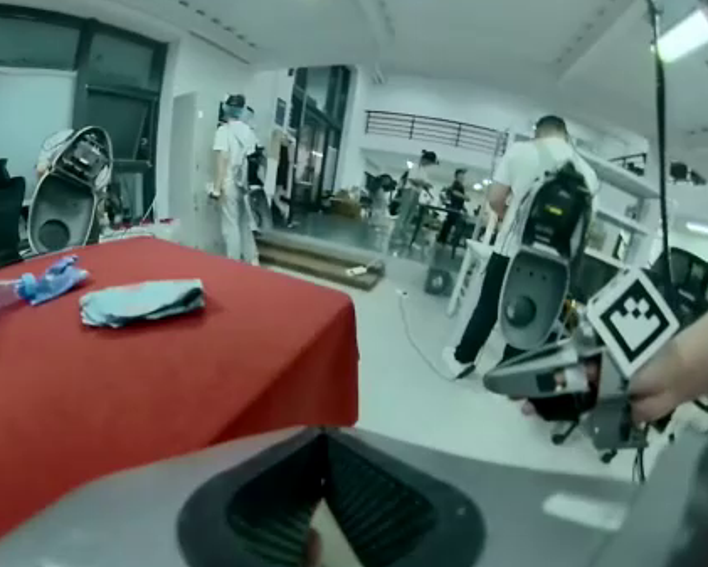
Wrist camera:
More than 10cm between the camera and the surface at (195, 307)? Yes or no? Yes
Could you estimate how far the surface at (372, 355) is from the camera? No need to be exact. 159cm
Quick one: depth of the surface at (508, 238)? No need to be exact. 124cm
